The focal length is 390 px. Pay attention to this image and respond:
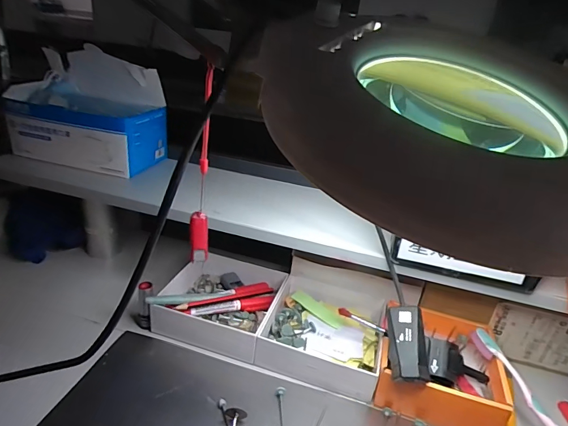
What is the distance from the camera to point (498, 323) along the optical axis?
46.3cm

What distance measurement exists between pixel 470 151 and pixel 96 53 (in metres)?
0.525

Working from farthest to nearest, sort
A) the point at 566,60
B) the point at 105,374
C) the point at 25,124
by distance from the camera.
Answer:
the point at 566,60 > the point at 25,124 > the point at 105,374

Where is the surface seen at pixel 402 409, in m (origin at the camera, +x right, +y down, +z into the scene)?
(0.121, 0.200, 0.397)

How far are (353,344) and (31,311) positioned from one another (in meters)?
0.437

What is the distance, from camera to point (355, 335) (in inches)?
18.08

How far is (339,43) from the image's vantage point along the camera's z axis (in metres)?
0.237

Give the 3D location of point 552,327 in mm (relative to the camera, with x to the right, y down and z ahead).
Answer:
(307, 131, 449)

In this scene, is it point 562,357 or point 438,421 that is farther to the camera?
point 562,357

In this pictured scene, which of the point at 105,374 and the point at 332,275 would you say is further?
the point at 332,275

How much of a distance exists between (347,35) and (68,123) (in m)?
0.404

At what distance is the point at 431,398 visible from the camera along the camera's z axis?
386 millimetres

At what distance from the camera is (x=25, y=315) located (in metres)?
0.525

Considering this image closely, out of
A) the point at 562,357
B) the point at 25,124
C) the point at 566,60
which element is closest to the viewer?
the point at 562,357

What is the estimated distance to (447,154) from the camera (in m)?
0.177

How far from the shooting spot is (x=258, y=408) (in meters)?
0.383

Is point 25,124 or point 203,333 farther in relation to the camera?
point 25,124

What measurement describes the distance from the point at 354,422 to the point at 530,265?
11.51 inches

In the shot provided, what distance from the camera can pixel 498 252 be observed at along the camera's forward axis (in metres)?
0.155

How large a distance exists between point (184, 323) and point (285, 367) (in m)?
0.128

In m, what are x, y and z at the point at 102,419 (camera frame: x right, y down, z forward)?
(-0.172, 0.196, 0.366)

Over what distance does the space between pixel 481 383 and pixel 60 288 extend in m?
0.564

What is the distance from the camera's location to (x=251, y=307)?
497 mm
